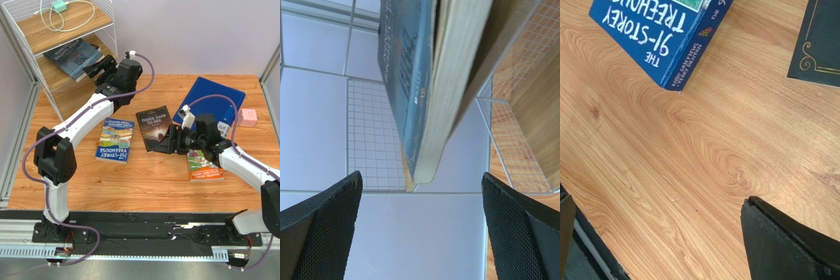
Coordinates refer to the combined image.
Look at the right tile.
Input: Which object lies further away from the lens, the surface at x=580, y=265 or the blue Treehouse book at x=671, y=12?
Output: The surface at x=580, y=265.
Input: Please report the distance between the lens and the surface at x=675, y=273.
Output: 0.316 metres.
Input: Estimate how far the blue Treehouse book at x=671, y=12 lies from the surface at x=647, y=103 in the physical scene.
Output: 0.089 metres.
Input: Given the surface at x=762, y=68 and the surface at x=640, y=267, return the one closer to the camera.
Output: The surface at x=762, y=68.
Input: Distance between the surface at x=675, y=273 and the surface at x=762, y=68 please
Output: 0.189 metres.
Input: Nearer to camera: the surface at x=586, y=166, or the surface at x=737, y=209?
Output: The surface at x=737, y=209.
